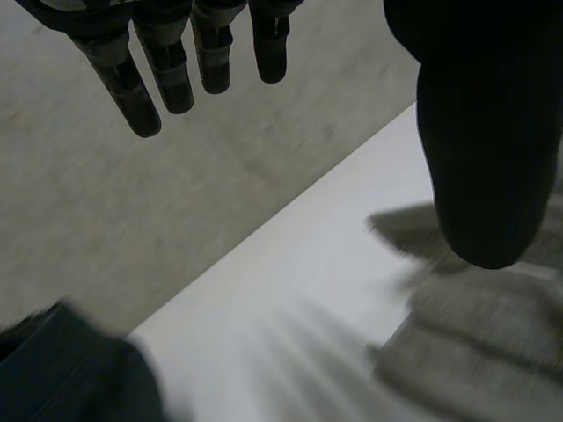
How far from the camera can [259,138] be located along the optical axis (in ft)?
2.296

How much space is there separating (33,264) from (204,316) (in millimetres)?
313

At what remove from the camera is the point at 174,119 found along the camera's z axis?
633mm

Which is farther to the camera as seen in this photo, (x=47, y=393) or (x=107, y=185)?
(x=107, y=185)

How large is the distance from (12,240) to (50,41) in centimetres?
32.7

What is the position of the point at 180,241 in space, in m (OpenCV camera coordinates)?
(-0.195, 0.053, 0.663)

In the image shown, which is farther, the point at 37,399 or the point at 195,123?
the point at 195,123

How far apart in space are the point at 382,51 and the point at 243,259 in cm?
57.1

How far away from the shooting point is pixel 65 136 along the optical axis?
1.869ft

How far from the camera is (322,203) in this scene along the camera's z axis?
62.3 centimetres

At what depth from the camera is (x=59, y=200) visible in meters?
0.577

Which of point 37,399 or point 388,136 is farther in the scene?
point 388,136

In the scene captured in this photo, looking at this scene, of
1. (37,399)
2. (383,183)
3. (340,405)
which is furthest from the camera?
(383,183)

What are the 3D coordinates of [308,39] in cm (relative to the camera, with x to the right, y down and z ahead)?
(5.4, -36.5, 71.5)

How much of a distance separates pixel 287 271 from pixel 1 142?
19.31 inches

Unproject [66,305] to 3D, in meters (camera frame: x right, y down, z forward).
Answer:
(-0.150, 0.064, 0.239)

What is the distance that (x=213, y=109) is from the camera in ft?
2.157

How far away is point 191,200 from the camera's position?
0.662m

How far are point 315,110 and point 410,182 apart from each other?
1.070ft

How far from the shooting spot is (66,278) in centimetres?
59.4

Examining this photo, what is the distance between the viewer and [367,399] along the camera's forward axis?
9.90 inches

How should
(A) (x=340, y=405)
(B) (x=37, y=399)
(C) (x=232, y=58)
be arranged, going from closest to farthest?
1. (B) (x=37, y=399)
2. (A) (x=340, y=405)
3. (C) (x=232, y=58)

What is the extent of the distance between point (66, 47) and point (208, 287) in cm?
46.1
